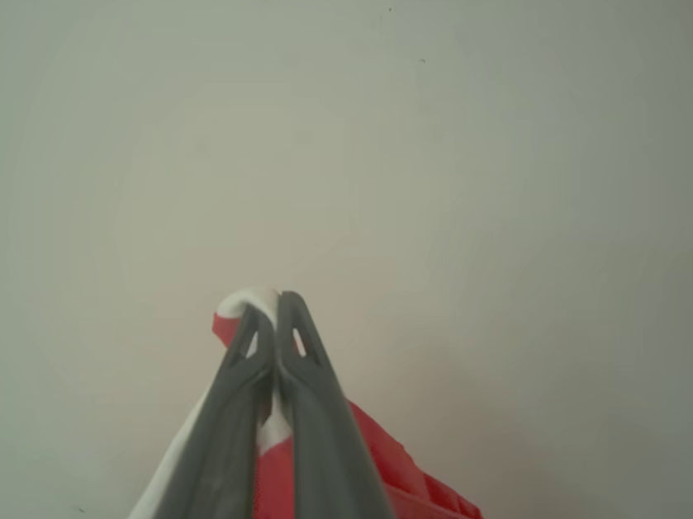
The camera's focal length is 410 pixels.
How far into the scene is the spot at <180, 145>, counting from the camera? 29.2 cm
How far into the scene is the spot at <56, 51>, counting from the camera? 27.2 cm
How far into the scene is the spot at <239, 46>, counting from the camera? 28.0 cm
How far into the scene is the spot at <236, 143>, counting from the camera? 29.4 cm
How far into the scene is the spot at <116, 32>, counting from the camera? 27.4 cm
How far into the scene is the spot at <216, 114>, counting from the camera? 28.9 cm
